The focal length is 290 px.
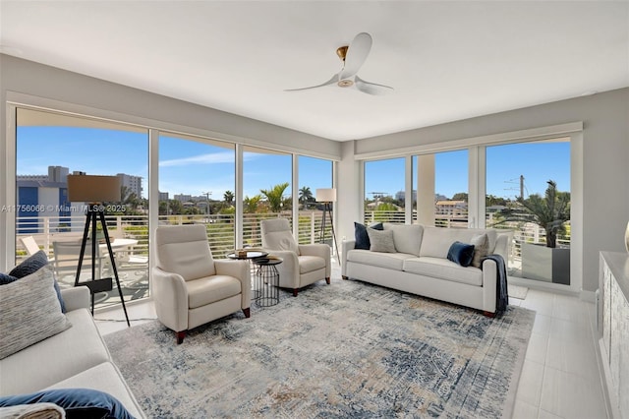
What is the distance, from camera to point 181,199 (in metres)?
4.02

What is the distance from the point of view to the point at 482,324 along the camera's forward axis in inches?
117

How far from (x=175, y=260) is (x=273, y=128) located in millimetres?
2936

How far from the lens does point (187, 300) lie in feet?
8.51

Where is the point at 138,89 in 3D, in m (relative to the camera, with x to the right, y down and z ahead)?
(-2.14, -1.46, 3.47)

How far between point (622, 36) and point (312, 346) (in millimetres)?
3629

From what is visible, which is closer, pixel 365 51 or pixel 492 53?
pixel 365 51

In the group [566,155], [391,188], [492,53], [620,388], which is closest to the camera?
[620,388]

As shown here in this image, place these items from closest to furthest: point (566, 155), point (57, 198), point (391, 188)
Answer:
1. point (57, 198)
2. point (566, 155)
3. point (391, 188)

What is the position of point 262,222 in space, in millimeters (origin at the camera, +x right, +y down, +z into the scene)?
(-767, 197, 4250)

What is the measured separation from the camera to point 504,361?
2.29 metres

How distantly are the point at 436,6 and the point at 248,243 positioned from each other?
3916 millimetres

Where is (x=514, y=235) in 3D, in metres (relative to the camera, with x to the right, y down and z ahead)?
(3.05, 0.40, 4.36)

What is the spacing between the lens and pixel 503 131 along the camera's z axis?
14.2 ft

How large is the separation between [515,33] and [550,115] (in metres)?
2.32

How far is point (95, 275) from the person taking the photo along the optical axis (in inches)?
132

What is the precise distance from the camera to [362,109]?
4184 millimetres

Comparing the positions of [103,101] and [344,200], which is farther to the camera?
[344,200]

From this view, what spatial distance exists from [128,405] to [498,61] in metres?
3.69

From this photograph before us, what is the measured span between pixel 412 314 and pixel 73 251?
3875 millimetres

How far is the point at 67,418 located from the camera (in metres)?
0.78

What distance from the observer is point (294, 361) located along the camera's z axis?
228 centimetres

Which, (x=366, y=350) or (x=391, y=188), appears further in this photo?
(x=391, y=188)
